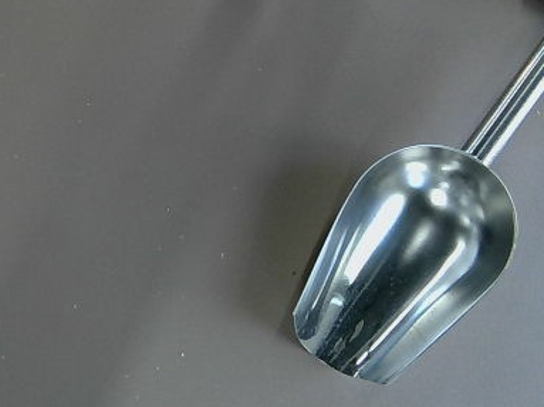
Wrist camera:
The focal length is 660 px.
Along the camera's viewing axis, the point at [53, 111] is 40 cm out.
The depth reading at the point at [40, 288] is 39 cm.
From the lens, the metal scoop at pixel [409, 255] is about 40 cm away.
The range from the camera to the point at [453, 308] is 39 cm.
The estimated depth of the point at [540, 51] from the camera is 38 cm.
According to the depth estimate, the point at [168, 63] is 41 cm from the camera.
